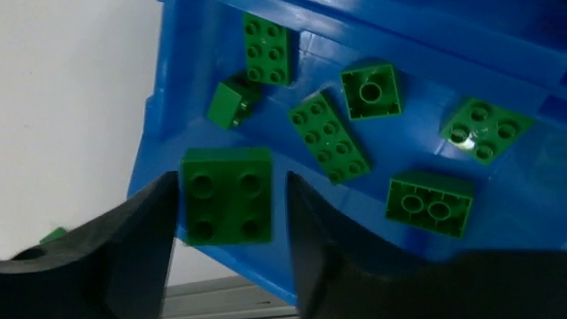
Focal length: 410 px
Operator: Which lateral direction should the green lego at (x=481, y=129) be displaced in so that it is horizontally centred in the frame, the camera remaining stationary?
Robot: Left.
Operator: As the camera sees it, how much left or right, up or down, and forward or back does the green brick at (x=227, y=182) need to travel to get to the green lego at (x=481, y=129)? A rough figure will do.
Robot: Right: 135 mm, up: 18 mm, forward: 86 mm.
